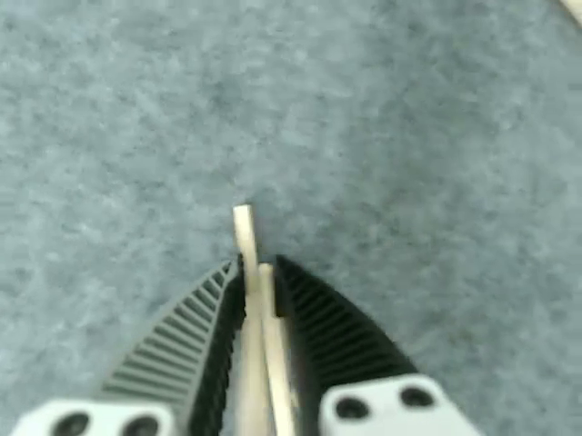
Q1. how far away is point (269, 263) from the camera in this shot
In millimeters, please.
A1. 123 mm

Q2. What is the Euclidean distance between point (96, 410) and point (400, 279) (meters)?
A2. 0.092 m

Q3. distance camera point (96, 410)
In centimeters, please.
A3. 7.0 cm

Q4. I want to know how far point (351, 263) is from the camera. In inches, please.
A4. 5.0 in

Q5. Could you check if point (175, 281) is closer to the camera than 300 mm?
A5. Yep

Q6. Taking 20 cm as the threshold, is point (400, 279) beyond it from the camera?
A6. Nope

